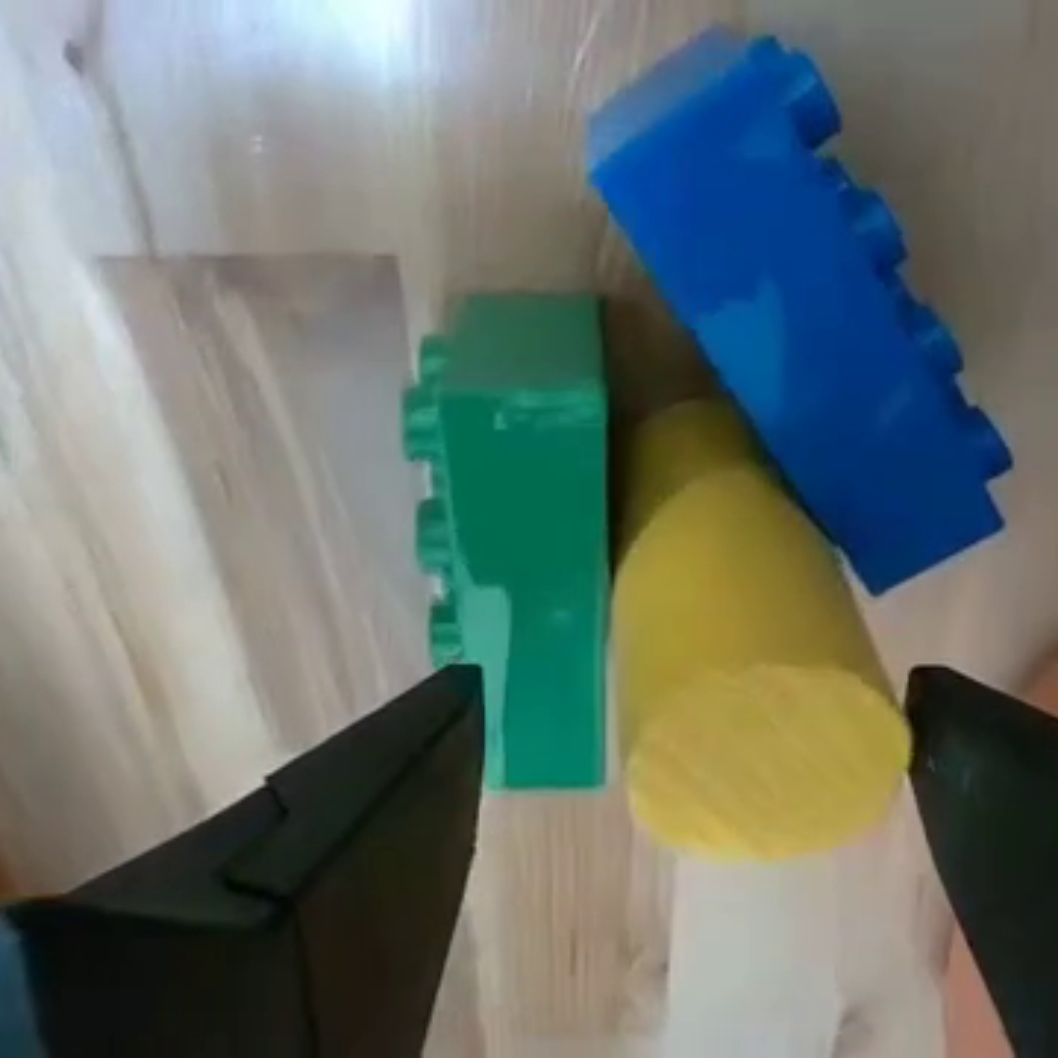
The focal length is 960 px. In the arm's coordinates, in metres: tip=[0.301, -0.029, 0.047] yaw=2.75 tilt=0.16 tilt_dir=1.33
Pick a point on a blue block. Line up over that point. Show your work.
Blue block: pixel (794, 295)
Where the gripper would land: (699, 703)
Gap right in the picture ≈ 0.010 m
Gap up in the picture ≈ 0.045 m
Picture right, in the arm's axes = (cos(yaw), sin(yaw)) = (cos(2.75), sin(2.75)) = (-0.924, 0.382)
Picture up, in the arm's axes = (-sin(yaw), cos(yaw)) = (-0.382, -0.924)
Move = gap right × picture right + gap up × picture up = 0.010 × (-0.924, 0.382) + 0.045 × (-0.382, -0.924) = (-0.026, -0.038) m
New position = tip + move = (0.301, -0.029) + (-0.026, -0.038) = (0.275, -0.067) m
Length of the move = √((-0.026)² + (-0.038)²) = 0.046 m
Lined up to begin with (within 0.02 m)? 0.046 ≥ 0.02, so no
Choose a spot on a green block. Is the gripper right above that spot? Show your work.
Green block: pixel (515, 559)
Where the gripper would land: (699, 703)
Gap right in the picture ≈ -0.021 m
Gap up in the picture ≈ 0.012 m
Picture right, in the arm's axes = (cos(yaw), sin(yaw)) = (cos(2.75), sin(2.75)) = (-0.924, 0.382)
Picture up, in the arm's axes = (-sin(yaw), cos(yaw)) = (-0.382, -0.924)
Move = gap right × picture right + gap up × picture up = -0.021 × (-0.924, 0.382) + 0.012 × (-0.382, -0.924) = (0.015, -0.019) m
New position = tip + move = (0.301, -0.029) + (0.015, -0.019) = (0.316, -0.048) m
Length of the move = √(0.015² + (-0.019)²) = 0.024 m
Lined up (within 0.02 m)? 0.024 ≥ 0.02, so no
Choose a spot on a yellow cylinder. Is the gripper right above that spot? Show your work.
Yellow cylinder: pixel (736, 662)
Where the gripper would land: (699, 703)
Gap right in the picture ≈ 0.002 m
Gap up in the picture ≈ 0.015 m
Picture right, in the arm's axes = (cos(yaw), sin(yaw)) = (cos(2.75), sin(2.75)) = (-0.924, 0.382)
Picture up, in the arm's axes = (-sin(yaw), cos(yaw)) = (-0.382, -0.924)
Move = gap right × picture right + gap up × picture up = 0.002 × (-0.924, 0.382) + 0.015 × (-0.382, -0.924) = (-0.008, -0.013) m
New position = tip + move = (0.301, -0.029) + (-0.008, -0.013) = (0.293, -0.042) m
Length of the move = √((-0.008)² + (-0.013)²) = 0.015 m
Lined up (within 0.02 m)? 0.015 < 0.02, so yes
